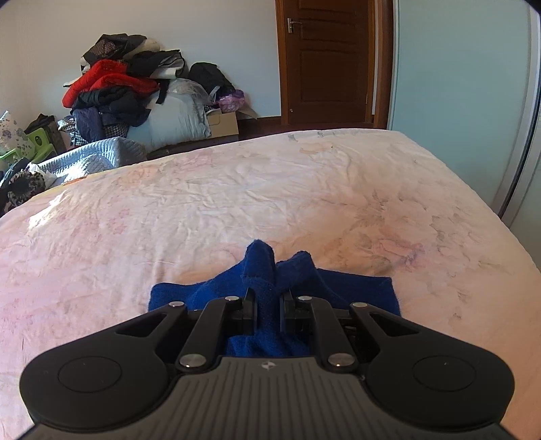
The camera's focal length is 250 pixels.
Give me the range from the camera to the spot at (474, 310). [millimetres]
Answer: 203 mm or so.
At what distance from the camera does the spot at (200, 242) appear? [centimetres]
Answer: Around 32.4 cm.
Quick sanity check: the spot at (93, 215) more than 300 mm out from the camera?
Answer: Yes.
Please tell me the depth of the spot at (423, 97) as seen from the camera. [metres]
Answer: Close to 0.794 m.
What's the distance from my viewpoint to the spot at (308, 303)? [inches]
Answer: It's roughly 3.8 in from the lens.
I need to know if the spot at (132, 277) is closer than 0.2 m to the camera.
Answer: No.
